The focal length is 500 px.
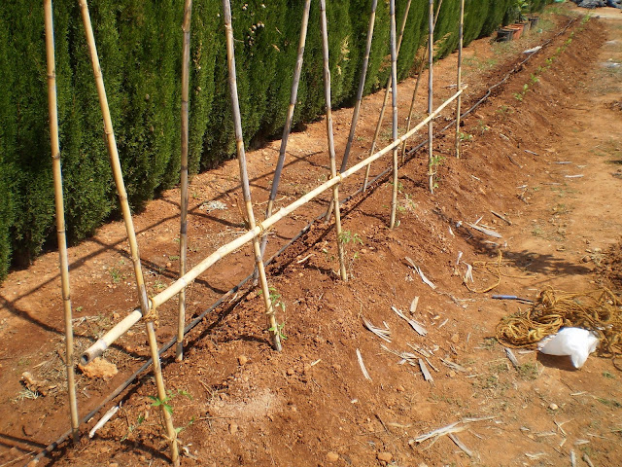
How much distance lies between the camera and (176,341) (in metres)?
3.28

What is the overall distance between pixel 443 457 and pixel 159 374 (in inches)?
70.7

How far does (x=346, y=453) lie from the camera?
2945 mm

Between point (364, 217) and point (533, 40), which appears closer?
point (364, 217)

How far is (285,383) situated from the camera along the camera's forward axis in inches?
126

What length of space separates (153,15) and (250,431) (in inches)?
157

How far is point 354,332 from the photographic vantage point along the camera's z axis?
3.78 m

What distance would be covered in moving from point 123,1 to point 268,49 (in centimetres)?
251

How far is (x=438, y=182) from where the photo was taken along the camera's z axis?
6.26 meters

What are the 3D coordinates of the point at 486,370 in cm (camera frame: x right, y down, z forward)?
(132, 103, 378)

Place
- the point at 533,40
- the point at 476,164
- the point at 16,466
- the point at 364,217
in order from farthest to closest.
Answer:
the point at 533,40 > the point at 476,164 > the point at 364,217 > the point at 16,466

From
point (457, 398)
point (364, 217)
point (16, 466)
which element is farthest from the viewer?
point (364, 217)

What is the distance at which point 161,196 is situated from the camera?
5867 millimetres

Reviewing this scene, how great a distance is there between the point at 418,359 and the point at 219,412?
1.61 m

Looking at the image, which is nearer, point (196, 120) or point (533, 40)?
point (196, 120)

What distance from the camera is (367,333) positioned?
3854 millimetres

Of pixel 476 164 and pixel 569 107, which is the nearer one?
pixel 476 164

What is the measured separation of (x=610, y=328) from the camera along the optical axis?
4062 mm

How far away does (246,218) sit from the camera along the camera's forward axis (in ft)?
11.0

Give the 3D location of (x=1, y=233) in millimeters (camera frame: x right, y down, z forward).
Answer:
(-2423, 4, 3922)

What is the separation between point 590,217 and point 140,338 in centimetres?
537

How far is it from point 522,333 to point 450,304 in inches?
25.7

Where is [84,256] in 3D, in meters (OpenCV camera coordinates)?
(-2.08, 0.21, 4.59)
